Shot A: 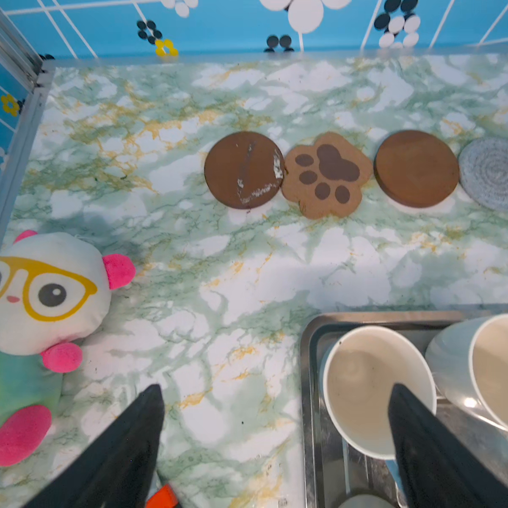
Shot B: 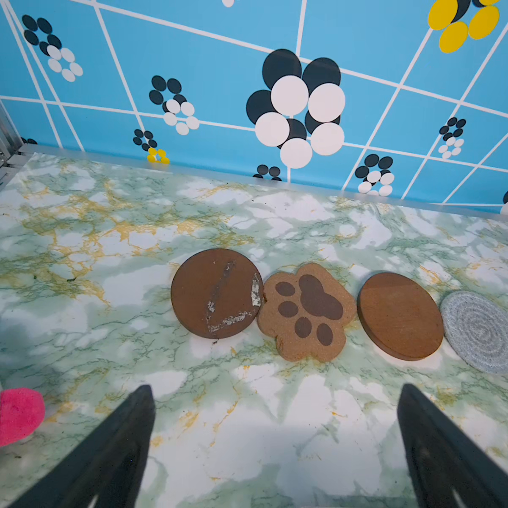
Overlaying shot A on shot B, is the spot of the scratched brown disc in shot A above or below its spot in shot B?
above
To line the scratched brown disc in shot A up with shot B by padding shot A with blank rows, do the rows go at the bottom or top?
top
